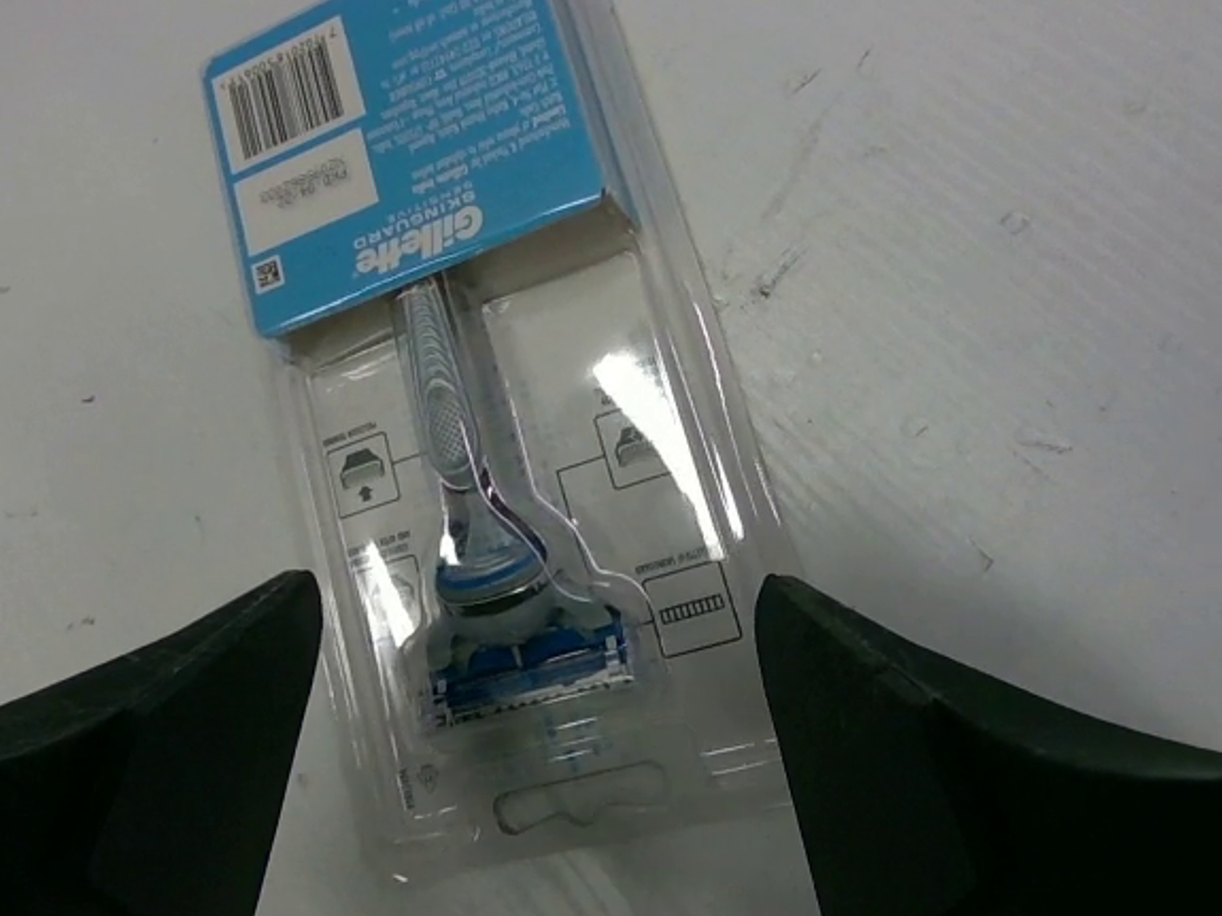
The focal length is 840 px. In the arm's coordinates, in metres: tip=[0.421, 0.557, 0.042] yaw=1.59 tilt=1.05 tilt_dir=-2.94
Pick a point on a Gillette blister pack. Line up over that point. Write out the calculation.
Gillette blister pack: pixel (549, 538)
Where the gripper would land: (543, 580)
Gap right in the image ~ -0.002 m
Gap up in the image ~ 0.009 m
Image right, in the arm's axes = (cos(yaw), sin(yaw)) = (cos(1.59), sin(1.59)) = (-0.019, 1.000)
Image up, in the arm's axes = (-sin(yaw), cos(yaw)) = (-1.000, -0.019)
Move = gap right * image right + gap up * image up = -0.002 * (-0.019, 1.000) + 0.009 * (-1.000, -0.019) = (-0.009, -0.002) m
Target = tip + move = (0.421, 0.557) + (-0.009, -0.002) = (0.412, 0.555) m
Length of the move = sqrt((-0.009)**2 + (-0.002)**2) = 0.009 m
Lined up before moving (within 0.02 m)? 0.009 < 0.02, so yes
